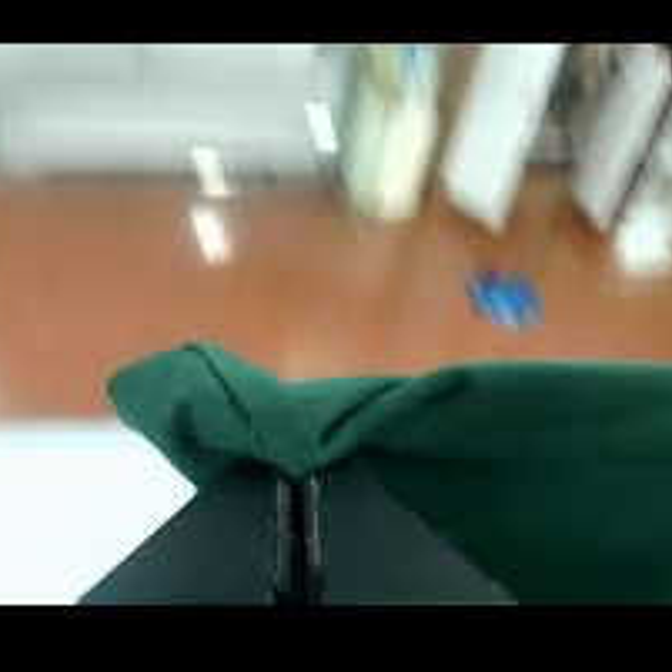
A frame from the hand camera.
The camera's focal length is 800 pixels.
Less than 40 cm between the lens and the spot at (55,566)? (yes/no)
no
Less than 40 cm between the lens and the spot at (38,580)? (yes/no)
no
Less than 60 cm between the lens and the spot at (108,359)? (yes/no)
no
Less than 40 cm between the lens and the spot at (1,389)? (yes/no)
no
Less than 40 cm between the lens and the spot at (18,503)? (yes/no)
no
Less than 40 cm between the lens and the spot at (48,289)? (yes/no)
no
